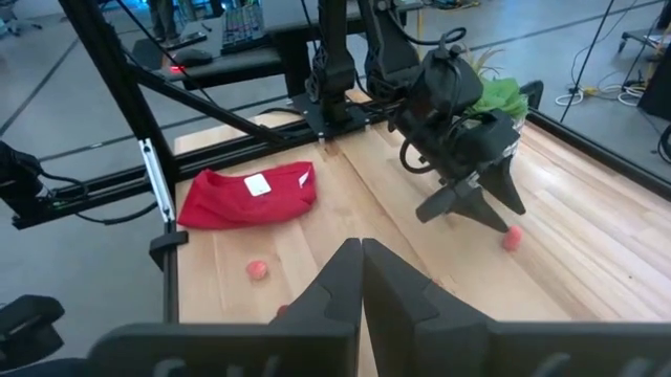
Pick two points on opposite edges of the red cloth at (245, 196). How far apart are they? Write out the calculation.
True span ≈ 22.4 cm
Opposite edges: (184, 202), (315, 191)
Apparent span = √((315 - 184)² + (202 - 191)²) = 131 px
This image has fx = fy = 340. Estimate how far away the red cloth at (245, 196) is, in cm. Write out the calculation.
Depth = focal length × true span / apparent span = 340 × 22.4 / 131 = 58.1 cm
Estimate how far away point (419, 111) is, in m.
0.411
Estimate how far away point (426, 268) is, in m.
0.469
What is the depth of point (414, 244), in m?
0.502
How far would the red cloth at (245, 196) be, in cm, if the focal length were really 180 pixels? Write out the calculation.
Depth = focal length × true span / apparent span = 180 × 22.4 / 131 = 30.8 cm
